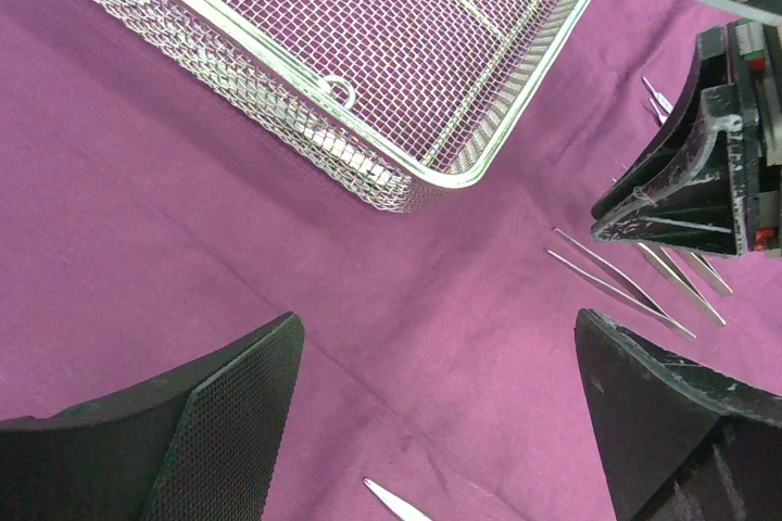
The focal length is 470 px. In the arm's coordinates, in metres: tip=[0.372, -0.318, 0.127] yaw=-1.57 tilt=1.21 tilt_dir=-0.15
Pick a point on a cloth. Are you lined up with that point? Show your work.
Cloth: pixel (164, 232)
Going straight down, the gripper lands at: (363, 355)
Gap right in the image ≈ -0.099 m
Gap up in the image ≈ 0.052 m
Image right, in the arm's axes = (cos(yaw), sin(yaw)) = (cos(-1.57), sin(-1.57)) = (0.001, -1.000)
Image up, in the arm's axes = (-sin(yaw), cos(yaw)) = (1.000, 0.001)
Move = gap right · image right + gap up · image up = -0.099 · (0.001, -1.000) + 0.052 · (1.000, 0.001) = (0.052, 0.099) m
Target = tip + move = (0.372, -0.318) + (0.052, 0.099) = (0.424, -0.219) m
Distance to move = √(0.052² + 0.099²) = 0.112 m
Lined up (within 0.02 m)? 0.112 ≥ 0.02, so no
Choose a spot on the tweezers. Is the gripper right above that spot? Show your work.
Tweezers: pixel (637, 299)
Going straight down, the gripper lands at: (363, 355)
Gap right in the image ≈ 0.194 m
Gap up in the image ≈ 0.049 m
Image right, in the arm's axes = (cos(yaw), sin(yaw)) = (cos(-1.57), sin(-1.57)) = (0.001, -1.000)
Image up, in the arm's axes = (-sin(yaw), cos(yaw)) = (1.000, 0.001)
Move = gap right · image right + gap up · image up = 0.194 · (0.001, -1.000) + 0.049 · (1.000, 0.001) = (0.049, -0.194) m
Target = tip + move = (0.372, -0.318) + (0.049, -0.194) = (0.421, -0.512) m
Distance to move = √(0.049² + (-0.194)²) = 0.200 m
Lined up (within 0.02 m)? 0.200 ≥ 0.02, so no
